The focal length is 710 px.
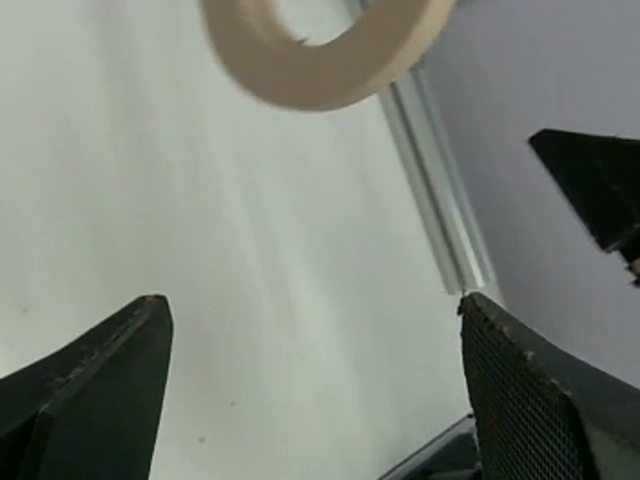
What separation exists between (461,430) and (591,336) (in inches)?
8.72

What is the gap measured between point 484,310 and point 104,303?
39.2 cm

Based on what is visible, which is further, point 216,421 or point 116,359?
point 216,421

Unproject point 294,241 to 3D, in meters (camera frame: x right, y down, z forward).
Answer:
(-0.023, 0.001, 0.636)

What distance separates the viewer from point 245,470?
1.743ft

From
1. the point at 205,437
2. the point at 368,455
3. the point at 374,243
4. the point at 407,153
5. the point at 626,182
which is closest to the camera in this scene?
the point at 626,182

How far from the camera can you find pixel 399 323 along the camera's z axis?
714mm

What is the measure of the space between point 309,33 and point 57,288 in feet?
1.33

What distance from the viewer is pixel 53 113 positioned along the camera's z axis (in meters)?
0.49

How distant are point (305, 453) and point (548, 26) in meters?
0.55

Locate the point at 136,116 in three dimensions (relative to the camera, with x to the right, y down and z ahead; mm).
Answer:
(-143, -96, 545)

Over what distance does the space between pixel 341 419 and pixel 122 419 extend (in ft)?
1.71

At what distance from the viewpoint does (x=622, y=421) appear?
83 millimetres

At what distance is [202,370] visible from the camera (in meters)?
0.53

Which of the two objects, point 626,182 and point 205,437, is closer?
point 626,182

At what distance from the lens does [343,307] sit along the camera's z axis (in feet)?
2.17

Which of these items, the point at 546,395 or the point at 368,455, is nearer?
the point at 546,395

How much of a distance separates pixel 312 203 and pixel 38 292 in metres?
0.29

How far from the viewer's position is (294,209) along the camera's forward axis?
649 mm

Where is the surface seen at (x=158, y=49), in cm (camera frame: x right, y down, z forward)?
(-13.4, -15.8, 58.0)

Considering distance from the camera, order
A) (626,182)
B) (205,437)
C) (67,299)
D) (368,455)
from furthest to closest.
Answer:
(368,455) > (205,437) > (67,299) > (626,182)

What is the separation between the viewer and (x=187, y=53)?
1.975ft

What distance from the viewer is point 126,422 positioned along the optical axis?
11.7 cm
